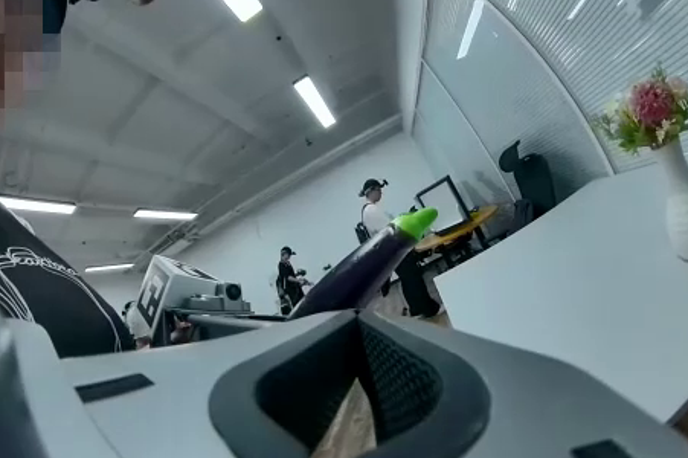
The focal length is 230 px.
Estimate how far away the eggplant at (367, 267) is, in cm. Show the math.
Real size ≈ 3.0 cm
Edges: (351, 252), (383, 283)
Apparent size = √((383 - 351)² + (283 - 252)²) = 45 px
Distance from the camera = focal length × real size / apparent size = 230 × 3.0 / 45 = 15.3 cm
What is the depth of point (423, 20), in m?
1.655
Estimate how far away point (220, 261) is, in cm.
488.2
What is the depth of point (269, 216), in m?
4.883
